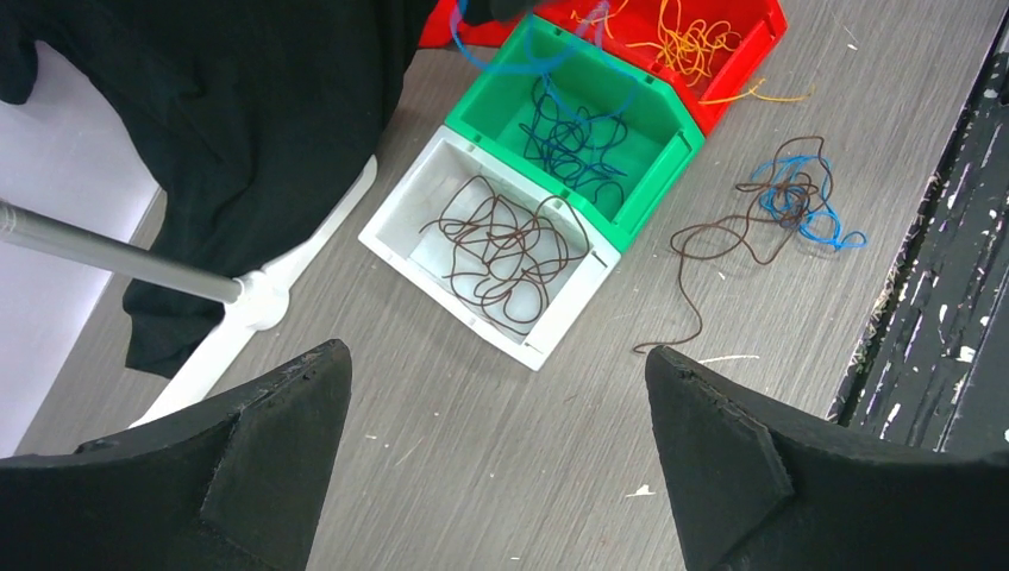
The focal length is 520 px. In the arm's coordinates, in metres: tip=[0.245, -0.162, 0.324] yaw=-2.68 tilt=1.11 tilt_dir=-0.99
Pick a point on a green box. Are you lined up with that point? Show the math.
Green box: at (594, 77)
Spot straight below the gripper: (586, 385)
Gap right in the image ≈ 0.022 m
Gap up in the image ≈ 0.254 m
Image right, in the arm's axes = (cos(yaw), sin(yaw)) = (cos(-2.68), sin(-2.68)) = (-0.895, -0.445)
Image up, in the arm's axes = (-sin(yaw), cos(yaw)) = (0.445, -0.895)
Move = gap right × image right + gap up × image up = 0.022 × (-0.895, -0.445) + 0.254 × (0.445, -0.895) = (0.093, -0.237) m
New position = tip + move = (0.245, -0.162) + (0.093, -0.237) = (0.338, -0.399) m
Distance to move = √(0.093² + (-0.237)²) = 0.255 m
Lined up (within 0.02 m)? 0.255 ≥ 0.02, so no
